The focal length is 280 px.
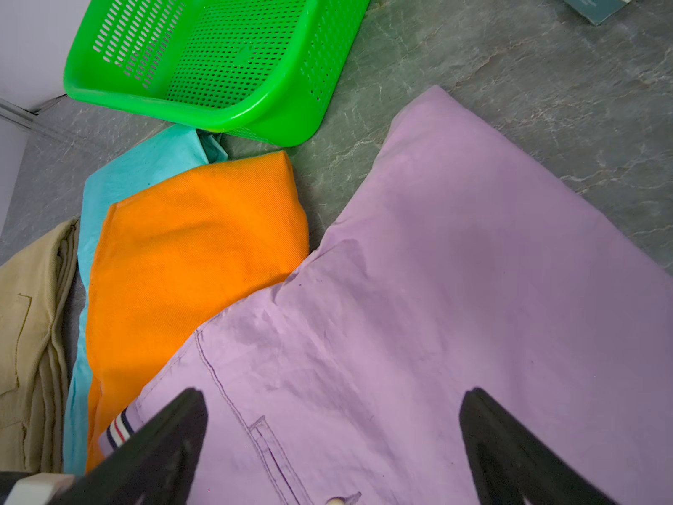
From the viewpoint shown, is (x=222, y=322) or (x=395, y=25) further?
(x=395, y=25)

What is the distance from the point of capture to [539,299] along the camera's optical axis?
17.8 centimetres

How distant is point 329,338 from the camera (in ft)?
0.646

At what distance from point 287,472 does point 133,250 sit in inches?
9.76

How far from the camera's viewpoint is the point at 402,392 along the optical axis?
18.1cm

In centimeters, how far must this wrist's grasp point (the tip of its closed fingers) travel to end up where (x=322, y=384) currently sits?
10.6

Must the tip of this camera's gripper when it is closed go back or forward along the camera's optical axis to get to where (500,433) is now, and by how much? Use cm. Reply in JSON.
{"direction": "back", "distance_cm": 1.9}

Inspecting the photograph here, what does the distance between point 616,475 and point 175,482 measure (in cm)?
21.4

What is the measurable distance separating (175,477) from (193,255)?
0.676ft

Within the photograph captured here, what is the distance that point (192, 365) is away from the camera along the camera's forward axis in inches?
8.61

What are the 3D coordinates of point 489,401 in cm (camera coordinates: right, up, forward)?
(4.7, -4.2, 8.9)

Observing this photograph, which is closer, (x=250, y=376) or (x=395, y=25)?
(x=250, y=376)

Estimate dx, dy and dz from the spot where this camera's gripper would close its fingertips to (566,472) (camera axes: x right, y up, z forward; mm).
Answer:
(53, 3, -31)

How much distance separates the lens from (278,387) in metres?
0.202

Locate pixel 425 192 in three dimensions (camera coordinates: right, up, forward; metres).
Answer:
(0.064, 0.040, 0.206)

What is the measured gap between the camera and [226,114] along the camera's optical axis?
0.649 feet

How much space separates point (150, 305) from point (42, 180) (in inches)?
19.49

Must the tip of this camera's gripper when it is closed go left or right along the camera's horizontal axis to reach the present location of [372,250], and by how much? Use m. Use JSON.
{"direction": "right", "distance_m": 0.028}

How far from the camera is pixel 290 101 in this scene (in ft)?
0.728

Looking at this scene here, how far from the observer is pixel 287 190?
0.247 m

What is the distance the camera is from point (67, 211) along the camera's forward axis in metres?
0.454

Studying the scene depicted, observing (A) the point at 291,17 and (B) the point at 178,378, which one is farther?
(A) the point at 291,17

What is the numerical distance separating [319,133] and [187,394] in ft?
0.819

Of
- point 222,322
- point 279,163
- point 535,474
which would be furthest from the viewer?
point 279,163

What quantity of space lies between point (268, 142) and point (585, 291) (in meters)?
0.260

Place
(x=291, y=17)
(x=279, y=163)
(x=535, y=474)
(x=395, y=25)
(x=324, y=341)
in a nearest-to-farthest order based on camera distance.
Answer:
(x=535, y=474), (x=324, y=341), (x=279, y=163), (x=395, y=25), (x=291, y=17)

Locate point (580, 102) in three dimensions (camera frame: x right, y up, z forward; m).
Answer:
(0.171, 0.098, 0.201)
